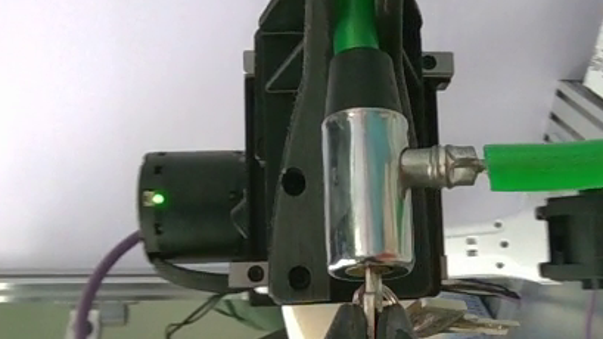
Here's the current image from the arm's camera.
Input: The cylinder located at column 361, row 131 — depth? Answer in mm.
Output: 153 mm
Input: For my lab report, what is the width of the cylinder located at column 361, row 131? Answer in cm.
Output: 1.9 cm
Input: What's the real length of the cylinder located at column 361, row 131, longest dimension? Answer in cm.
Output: 3.9 cm
